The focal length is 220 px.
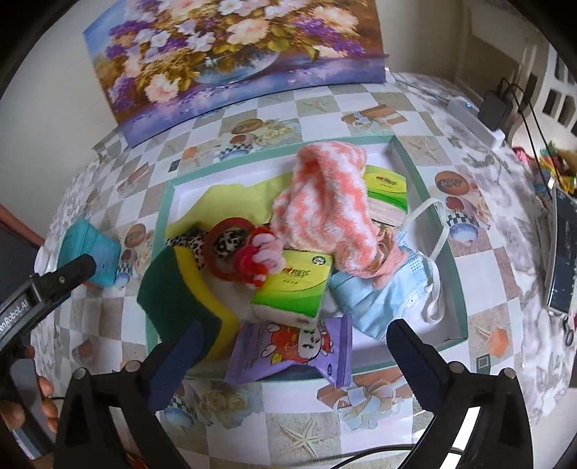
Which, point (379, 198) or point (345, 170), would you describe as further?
point (379, 198)

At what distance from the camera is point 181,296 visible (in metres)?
0.16

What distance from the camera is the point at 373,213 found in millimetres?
180

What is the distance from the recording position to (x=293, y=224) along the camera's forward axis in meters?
0.17

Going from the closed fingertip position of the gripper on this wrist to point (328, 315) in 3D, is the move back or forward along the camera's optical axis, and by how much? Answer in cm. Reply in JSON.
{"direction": "forward", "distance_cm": 5.4}

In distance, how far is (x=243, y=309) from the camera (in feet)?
0.66

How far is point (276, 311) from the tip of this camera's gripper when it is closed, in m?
0.02

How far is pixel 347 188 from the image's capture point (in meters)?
0.14

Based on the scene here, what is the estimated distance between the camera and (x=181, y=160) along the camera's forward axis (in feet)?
1.02

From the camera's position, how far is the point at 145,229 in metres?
0.27

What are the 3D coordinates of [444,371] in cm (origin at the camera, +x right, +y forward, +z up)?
(5.5, 5.8, -4.3)

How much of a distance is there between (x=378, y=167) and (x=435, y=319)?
158mm

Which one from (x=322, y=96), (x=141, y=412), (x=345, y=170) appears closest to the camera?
(x=141, y=412)

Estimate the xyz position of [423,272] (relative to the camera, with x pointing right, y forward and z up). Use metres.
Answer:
(0.115, 0.171, -0.016)

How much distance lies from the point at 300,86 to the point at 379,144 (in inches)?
8.96

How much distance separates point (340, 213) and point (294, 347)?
0.09 metres

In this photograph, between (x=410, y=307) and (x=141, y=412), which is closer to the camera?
(x=141, y=412)

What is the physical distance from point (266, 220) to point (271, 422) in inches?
7.49

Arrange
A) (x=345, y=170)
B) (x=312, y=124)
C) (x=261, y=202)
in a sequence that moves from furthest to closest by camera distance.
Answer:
(x=312, y=124) > (x=261, y=202) > (x=345, y=170)

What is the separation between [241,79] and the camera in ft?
1.03

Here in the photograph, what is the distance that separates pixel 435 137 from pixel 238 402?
0.41 meters

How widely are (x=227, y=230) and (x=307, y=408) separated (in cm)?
17.3

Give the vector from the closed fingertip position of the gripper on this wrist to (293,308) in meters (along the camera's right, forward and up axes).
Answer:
(0.000, 0.015, 0.001)

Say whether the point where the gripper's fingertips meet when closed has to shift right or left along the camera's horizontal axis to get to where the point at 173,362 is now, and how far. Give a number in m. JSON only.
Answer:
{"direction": "left", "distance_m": 0.049}

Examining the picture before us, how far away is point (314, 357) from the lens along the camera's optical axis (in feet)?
0.44

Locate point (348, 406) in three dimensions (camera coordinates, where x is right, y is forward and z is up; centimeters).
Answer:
(4.8, 15.4, -13.1)
